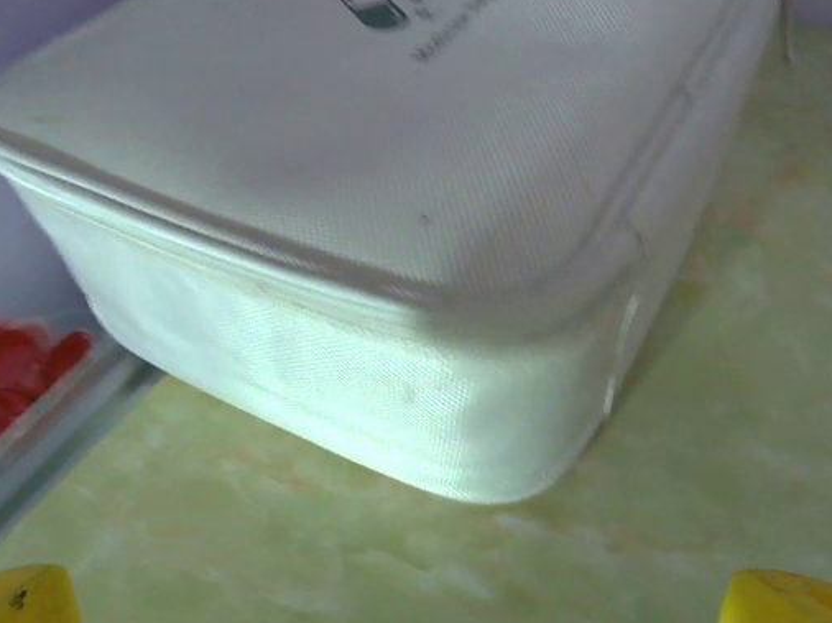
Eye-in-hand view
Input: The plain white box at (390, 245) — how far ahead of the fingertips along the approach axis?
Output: 79 mm
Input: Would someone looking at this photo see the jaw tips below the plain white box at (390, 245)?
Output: yes
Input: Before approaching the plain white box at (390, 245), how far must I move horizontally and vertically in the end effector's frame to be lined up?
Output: left: 2 mm, up: 21 mm
